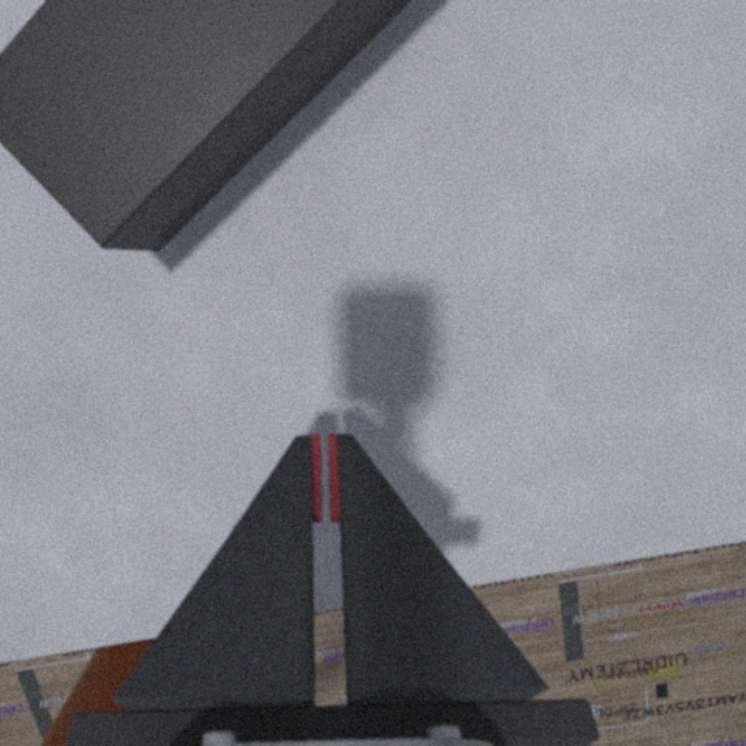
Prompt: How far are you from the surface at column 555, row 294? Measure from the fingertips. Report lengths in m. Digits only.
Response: 0.102

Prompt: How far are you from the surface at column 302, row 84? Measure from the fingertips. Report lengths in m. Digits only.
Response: 0.099

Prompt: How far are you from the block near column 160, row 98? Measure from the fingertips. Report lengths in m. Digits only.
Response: 0.092

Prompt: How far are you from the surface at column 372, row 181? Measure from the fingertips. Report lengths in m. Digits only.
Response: 0.090

